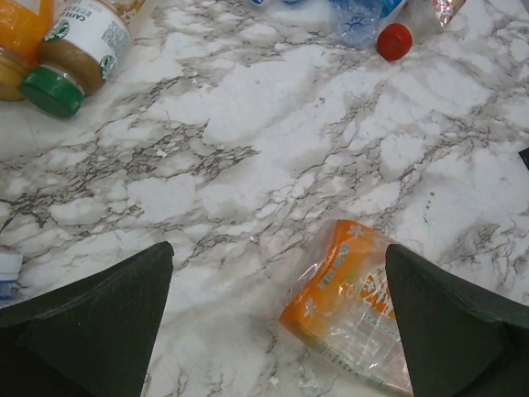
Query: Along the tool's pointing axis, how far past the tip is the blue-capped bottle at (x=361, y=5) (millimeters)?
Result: Approximately 354 mm
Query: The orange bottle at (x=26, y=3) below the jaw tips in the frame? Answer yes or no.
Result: No
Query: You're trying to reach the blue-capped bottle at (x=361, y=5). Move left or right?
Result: Right
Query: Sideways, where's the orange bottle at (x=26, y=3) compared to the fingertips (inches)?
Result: 7.9 in to the left
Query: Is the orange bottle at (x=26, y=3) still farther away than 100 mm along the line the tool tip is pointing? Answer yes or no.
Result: Yes
